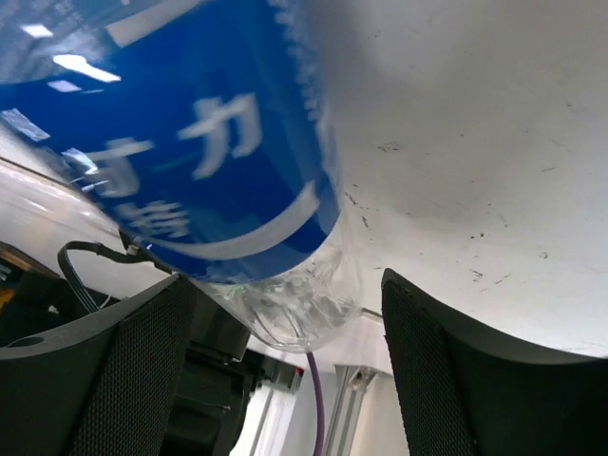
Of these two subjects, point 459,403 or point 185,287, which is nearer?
point 459,403

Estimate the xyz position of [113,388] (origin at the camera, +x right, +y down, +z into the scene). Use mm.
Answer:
(-43, 35, 84)

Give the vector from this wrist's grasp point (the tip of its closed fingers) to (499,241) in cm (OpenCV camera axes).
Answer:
(9.0, -1.3, 0.9)

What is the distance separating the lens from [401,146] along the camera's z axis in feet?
0.407

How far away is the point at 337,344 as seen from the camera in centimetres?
47.1

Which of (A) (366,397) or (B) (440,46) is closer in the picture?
(B) (440,46)

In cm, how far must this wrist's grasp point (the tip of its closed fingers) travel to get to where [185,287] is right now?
4.0

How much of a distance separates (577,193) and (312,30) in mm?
97

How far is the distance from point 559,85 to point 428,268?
128 mm

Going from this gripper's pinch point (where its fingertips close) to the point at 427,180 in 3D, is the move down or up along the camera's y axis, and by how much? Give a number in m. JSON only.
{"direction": "up", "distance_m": 0.036}

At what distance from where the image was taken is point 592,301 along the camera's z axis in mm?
182

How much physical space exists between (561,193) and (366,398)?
0.525 meters

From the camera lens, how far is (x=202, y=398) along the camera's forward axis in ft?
0.822

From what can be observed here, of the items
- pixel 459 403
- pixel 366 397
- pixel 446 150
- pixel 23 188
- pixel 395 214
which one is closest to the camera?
pixel 459 403

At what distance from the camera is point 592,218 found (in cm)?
12.8

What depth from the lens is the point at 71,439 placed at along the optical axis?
2.83 inches

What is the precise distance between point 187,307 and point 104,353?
56mm

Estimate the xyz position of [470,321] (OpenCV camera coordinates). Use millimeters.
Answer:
(42, 22, 93)

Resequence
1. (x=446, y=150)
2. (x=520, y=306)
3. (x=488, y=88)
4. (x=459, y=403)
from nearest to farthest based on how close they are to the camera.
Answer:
(x=459, y=403)
(x=488, y=88)
(x=446, y=150)
(x=520, y=306)

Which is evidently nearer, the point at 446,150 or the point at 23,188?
the point at 446,150

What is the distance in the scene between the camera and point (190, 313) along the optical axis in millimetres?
140

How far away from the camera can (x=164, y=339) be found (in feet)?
0.373

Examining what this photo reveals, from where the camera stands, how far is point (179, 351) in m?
0.126

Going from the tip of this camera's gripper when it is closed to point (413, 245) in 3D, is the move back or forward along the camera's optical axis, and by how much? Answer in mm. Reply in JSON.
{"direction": "forward", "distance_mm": 36}

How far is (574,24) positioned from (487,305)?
18.3 cm

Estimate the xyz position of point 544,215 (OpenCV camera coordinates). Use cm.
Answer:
(8.7, -0.7, 13.3)

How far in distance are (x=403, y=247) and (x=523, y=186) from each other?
7.5 cm
